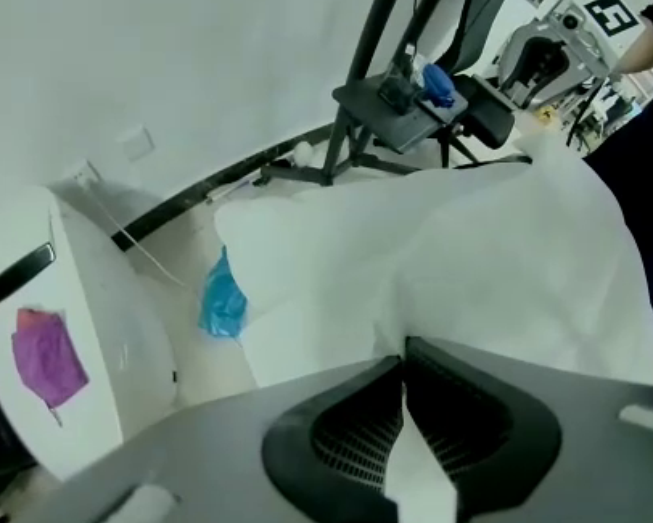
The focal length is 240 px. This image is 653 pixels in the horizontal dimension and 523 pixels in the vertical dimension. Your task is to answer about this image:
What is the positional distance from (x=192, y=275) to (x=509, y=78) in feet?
3.488

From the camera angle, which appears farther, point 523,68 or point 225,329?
point 225,329

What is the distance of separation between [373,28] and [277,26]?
0.322 metres

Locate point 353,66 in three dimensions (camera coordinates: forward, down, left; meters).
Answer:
(0.530, -0.515, -0.041)

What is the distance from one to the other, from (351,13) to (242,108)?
19.82 inches

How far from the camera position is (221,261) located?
0.882 meters

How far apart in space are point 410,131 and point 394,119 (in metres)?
0.050

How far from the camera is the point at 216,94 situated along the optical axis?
0.650 metres

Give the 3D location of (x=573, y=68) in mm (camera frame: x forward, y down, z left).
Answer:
(120, -208, -252)

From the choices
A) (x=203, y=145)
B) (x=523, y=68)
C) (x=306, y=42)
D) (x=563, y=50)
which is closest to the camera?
(x=563, y=50)

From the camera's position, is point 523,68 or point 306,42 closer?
point 523,68

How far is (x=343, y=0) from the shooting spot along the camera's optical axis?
53.6 centimetres

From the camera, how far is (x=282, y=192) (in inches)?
42.16

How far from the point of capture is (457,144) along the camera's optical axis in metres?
1.284

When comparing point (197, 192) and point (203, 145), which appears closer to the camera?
point (203, 145)

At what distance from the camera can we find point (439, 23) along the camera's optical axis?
0.741m

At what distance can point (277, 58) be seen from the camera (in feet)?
2.130

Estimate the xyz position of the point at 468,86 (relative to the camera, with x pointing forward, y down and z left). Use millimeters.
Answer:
(829, -836, -631)

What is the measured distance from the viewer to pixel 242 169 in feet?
3.305

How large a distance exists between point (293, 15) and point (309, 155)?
567 millimetres

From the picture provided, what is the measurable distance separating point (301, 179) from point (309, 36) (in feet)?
1.827

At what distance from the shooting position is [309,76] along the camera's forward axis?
0.784 meters

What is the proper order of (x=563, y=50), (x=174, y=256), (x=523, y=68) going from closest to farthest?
1. (x=563, y=50)
2. (x=523, y=68)
3. (x=174, y=256)
